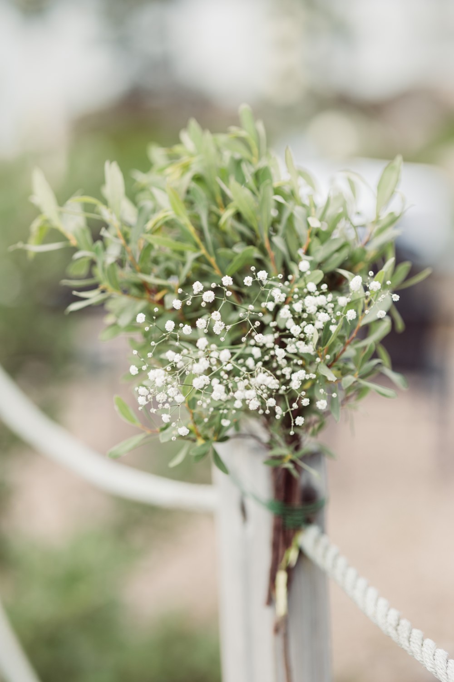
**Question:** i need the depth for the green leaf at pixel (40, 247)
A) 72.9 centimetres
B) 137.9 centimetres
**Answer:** A

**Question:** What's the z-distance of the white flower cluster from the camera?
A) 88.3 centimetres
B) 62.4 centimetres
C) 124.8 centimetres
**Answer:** B

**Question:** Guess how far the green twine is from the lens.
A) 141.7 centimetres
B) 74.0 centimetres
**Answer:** B

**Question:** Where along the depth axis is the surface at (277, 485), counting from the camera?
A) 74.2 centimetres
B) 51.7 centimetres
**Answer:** A

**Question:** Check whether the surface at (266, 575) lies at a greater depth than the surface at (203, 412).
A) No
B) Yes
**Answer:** B

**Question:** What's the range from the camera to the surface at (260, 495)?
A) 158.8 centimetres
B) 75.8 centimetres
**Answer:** B

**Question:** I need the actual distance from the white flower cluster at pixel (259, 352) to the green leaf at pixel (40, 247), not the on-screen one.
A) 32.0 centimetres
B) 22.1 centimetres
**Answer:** B

